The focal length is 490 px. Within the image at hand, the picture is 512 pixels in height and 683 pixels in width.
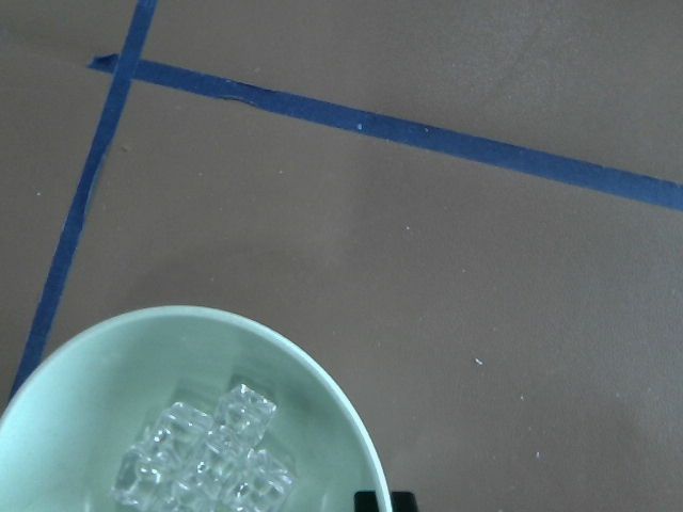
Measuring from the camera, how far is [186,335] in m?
0.179

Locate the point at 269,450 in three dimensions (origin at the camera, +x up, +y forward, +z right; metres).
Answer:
(-0.075, 0.188, -0.028)

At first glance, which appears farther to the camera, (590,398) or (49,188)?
(49,188)

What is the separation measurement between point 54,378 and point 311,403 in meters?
0.089

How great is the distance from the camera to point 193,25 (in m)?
0.225

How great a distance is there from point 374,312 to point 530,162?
0.288 feet

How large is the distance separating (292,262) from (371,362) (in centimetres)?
5.3

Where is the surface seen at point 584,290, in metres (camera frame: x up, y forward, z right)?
(-0.014, 0.192, 0.094)

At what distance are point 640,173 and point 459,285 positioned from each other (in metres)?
0.083

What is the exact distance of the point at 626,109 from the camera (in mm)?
196

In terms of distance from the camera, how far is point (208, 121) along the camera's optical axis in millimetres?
220

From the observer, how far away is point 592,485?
0.609 ft

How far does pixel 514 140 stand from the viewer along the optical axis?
201mm

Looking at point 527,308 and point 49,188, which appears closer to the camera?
point 527,308

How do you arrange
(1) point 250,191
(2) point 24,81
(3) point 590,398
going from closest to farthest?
(3) point 590,398 < (1) point 250,191 < (2) point 24,81

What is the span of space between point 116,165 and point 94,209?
0.022m

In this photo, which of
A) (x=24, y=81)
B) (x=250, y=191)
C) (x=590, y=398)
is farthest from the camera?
(x=24, y=81)

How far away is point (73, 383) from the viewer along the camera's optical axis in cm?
16.9

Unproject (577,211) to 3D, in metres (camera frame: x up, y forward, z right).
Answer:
(0.017, 0.195, 0.093)

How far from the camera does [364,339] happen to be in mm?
202

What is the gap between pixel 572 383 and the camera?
19.0 centimetres

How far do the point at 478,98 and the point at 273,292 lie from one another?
11.8 centimetres

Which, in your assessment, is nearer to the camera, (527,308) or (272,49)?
(527,308)
